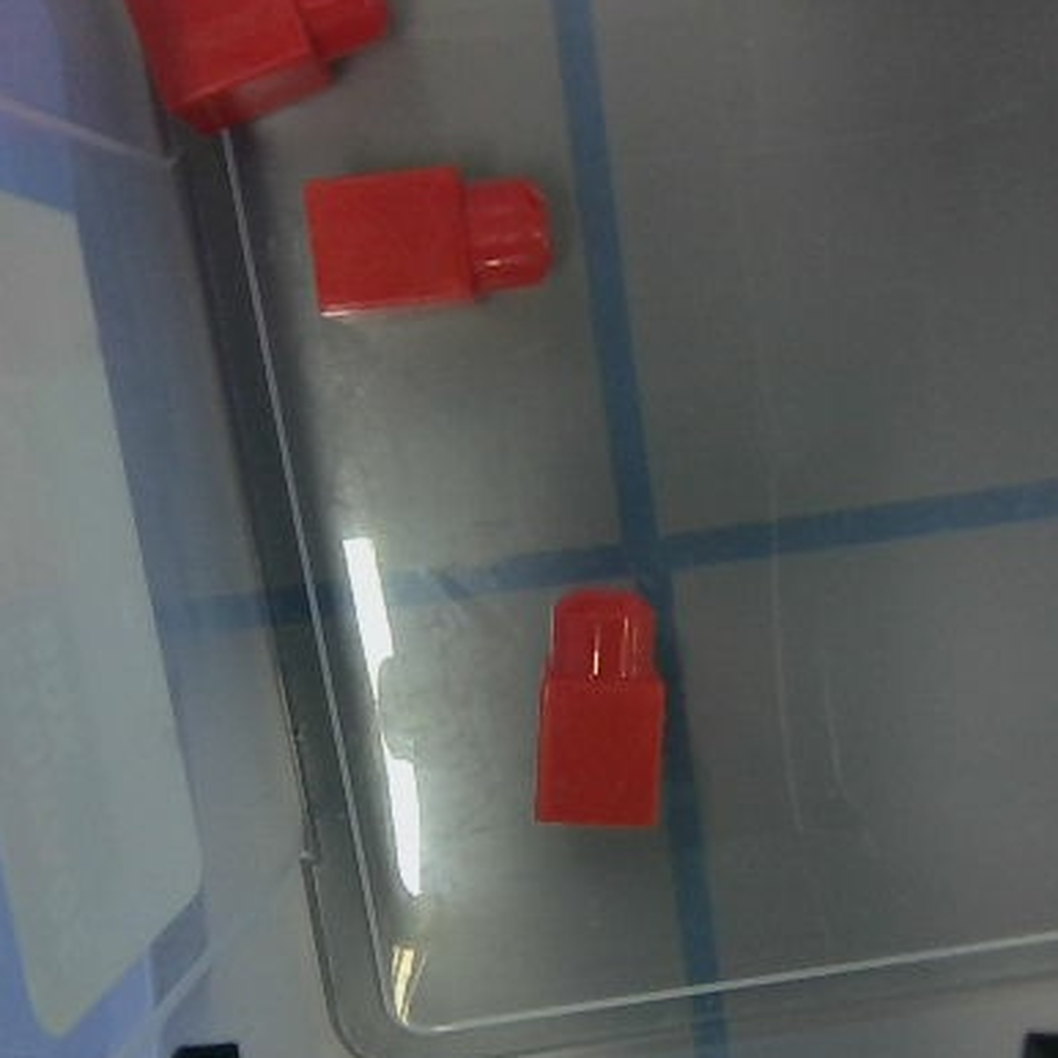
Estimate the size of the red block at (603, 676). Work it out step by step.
Actual span ≈ 5.8 cm
Edges: (596, 822), (608, 592)
Apparent span = √((608 − 596)² + (822 − 592)²) = 230 px
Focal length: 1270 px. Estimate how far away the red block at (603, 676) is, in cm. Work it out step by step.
Depth = focal length × actual span / apparent span = 1270 × 5.8 / 230 = 32.0 cm
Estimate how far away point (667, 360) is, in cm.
33.7
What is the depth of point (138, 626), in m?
0.275
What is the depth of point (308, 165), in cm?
32.8
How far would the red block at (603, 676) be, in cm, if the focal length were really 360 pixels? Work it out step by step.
Depth = focal length × actual span / apparent span = 360 × 5.8 / 230 = 9.1 cm
